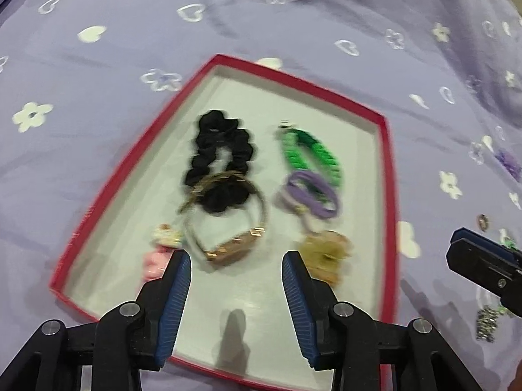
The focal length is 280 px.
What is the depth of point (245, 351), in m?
0.151
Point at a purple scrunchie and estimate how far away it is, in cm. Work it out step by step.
Location: (309, 178)
Endpoints: (305, 205), (325, 179)
Span in pixels = sqrt((325 - 305)^2 + (205 - 179)^2) = 33 px
True span: about 2.6 cm
Distance from the camera = focal length * true span / span in pixels = 280 * 2.6 / 33 = 22.1 cm
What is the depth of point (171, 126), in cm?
23.6
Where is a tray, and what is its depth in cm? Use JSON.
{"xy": [237, 334], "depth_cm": 15.7}
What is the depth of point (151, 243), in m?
0.180
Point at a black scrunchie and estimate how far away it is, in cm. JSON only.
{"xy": [217, 132], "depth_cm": 23.1}
